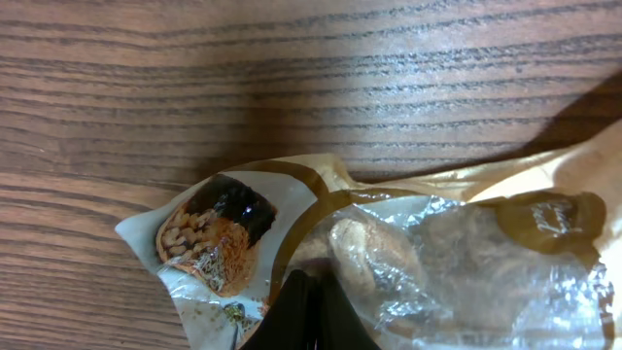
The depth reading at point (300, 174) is 9.3 centimetres.
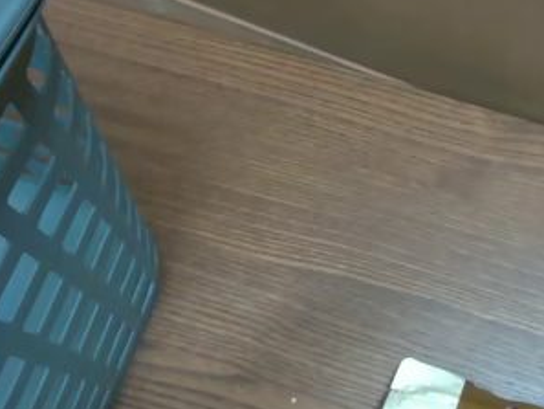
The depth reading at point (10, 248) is 22.7 centimetres.
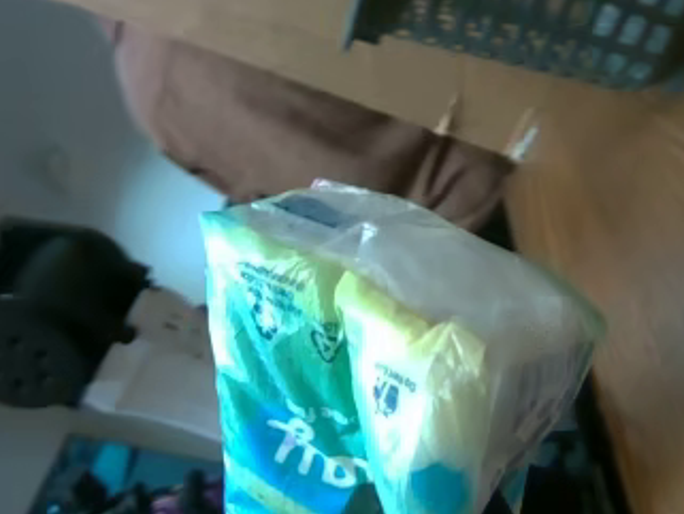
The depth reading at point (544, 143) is 83.2 centimetres.
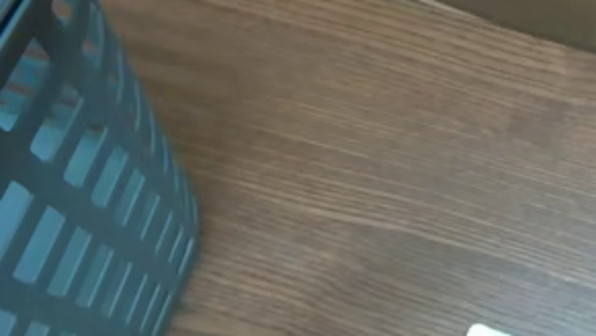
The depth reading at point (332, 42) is 48.4 centimetres.
